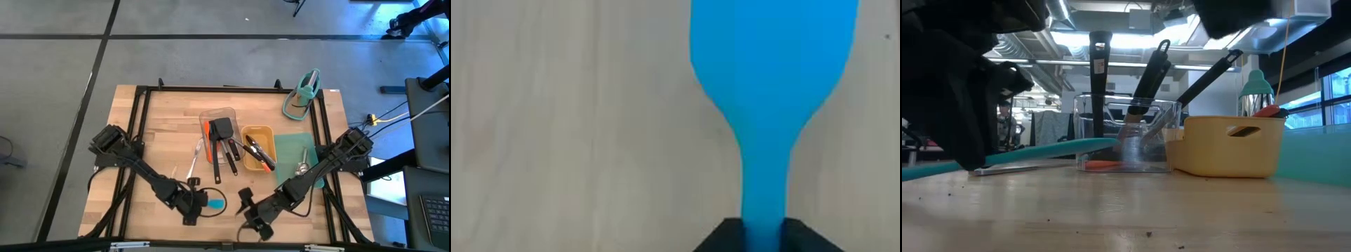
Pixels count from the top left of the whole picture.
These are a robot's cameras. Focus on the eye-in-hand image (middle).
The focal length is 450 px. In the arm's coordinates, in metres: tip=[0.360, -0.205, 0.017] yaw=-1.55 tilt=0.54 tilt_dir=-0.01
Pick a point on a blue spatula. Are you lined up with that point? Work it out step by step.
Blue spatula: at (775, 3)
Where the gripper would land: (750, 239)
Error right in the picture ≈ 0.004 m
Error up in the picture ≈ 0.055 m
Picture right, in the arm's axes = (cos(yaw), sin(yaw)) = (cos(-1.55), sin(-1.55)) = (0.021, -1.000)
Picture up, in the arm's axes = (-sin(yaw), cos(yaw)) = (1.000, 0.021)
Move = error right × picture right + error up × picture up = 0.004 × (0.021, -1.000) + 0.055 × (1.000, 0.021) = (0.055, -0.003) m
Goal = tip + move = (0.360, -0.205) + (0.055, -0.003) = (0.415, -0.208) m
Length of the move = √(0.055² + (-0.003)²) = 0.055 m
Lined up (within 0.02 m)? 0.055 ≥ 0.02, so no
